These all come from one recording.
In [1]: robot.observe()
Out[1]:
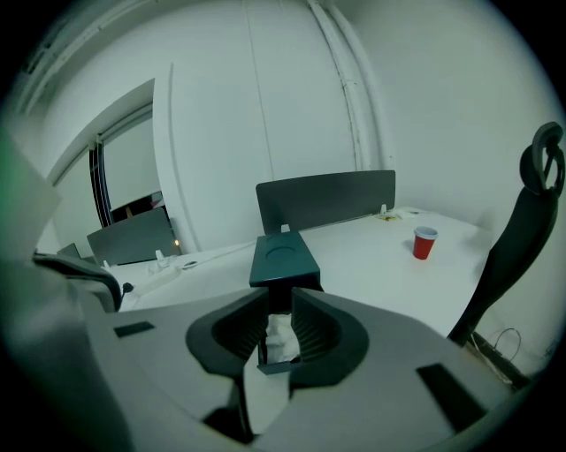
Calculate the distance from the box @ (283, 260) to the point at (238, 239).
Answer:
44 centimetres
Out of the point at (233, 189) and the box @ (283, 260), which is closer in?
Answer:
The box @ (283, 260)
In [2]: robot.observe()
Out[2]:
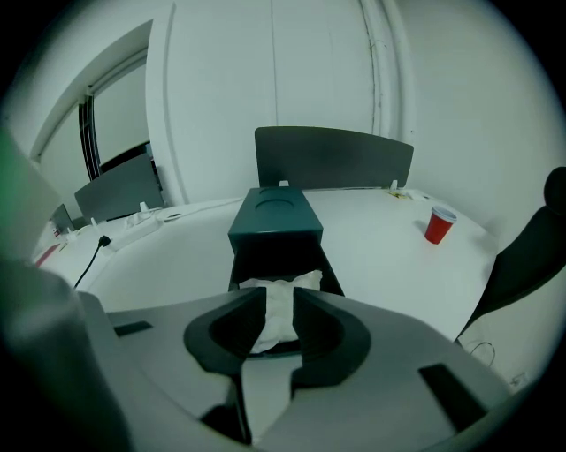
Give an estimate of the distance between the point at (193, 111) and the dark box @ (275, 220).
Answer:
60 centimetres
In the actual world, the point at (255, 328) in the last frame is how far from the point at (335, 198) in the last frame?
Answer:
50 centimetres
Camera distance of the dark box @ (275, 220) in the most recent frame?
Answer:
23 centimetres
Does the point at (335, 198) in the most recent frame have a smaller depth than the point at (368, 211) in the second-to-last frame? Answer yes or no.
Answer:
Yes
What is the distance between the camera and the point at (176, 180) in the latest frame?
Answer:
50 centimetres
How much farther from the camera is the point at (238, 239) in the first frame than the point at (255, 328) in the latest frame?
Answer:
62 centimetres
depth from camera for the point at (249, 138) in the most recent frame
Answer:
51 centimetres
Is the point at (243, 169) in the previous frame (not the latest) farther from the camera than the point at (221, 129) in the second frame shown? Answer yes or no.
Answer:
Yes
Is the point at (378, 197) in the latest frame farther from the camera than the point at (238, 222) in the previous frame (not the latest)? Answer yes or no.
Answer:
No
